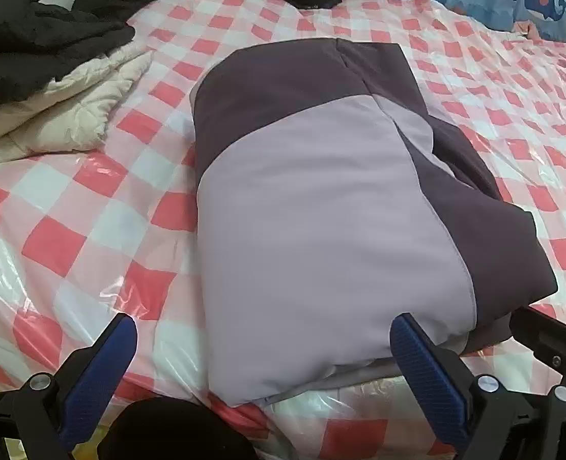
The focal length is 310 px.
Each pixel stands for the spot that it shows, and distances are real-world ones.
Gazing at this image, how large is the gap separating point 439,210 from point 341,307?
0.089 meters

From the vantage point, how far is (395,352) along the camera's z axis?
110 mm

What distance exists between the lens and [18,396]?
0.166 ft

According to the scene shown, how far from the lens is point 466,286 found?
0.519 feet

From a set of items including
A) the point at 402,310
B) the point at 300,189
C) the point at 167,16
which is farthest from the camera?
the point at 167,16

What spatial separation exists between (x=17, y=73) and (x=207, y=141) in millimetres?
229

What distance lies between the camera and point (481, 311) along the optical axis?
6.25 inches

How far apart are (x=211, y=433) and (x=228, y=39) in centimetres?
72.8

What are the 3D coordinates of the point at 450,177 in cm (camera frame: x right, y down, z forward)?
(12.6, -3.9, 21.1)

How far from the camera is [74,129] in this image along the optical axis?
0.294 meters

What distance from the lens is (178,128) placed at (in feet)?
1.444

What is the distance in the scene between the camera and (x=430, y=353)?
0.086 metres

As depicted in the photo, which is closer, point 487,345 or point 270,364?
point 270,364

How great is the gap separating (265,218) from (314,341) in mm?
84

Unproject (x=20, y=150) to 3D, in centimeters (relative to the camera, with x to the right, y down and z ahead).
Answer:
(-30.5, -9.4, 26.5)

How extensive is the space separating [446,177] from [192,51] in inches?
23.11

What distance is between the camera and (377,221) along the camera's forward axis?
0.185 meters

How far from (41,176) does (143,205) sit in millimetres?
129

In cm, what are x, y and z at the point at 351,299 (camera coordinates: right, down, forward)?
(3.8, 3.8, 16.8)

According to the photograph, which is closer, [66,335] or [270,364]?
[270,364]

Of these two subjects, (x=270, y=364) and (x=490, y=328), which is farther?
(x=490, y=328)

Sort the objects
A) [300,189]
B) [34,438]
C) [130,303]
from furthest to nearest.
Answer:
[130,303]
[300,189]
[34,438]

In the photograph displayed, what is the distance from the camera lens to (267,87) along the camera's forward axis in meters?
0.256
